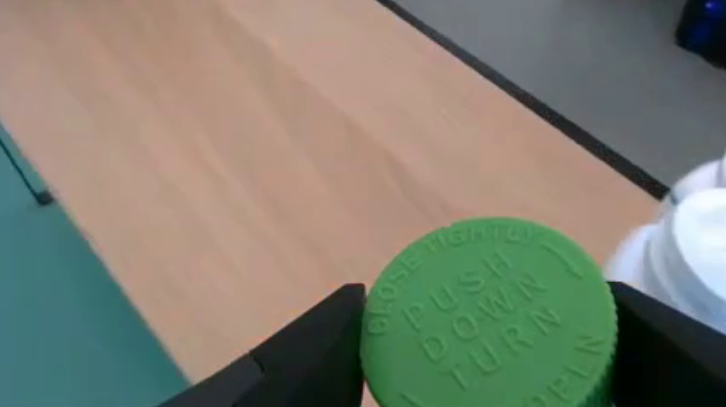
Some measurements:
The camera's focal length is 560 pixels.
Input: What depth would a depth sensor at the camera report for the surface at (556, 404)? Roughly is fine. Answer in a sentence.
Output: Looking through the camera, the surface at (556, 404) is about 7 centimetres away.
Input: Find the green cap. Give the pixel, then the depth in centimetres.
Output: (487, 347), 8 centimetres
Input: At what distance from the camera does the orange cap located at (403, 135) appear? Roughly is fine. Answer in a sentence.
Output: This image doesn't seem to have an orange cap in it.
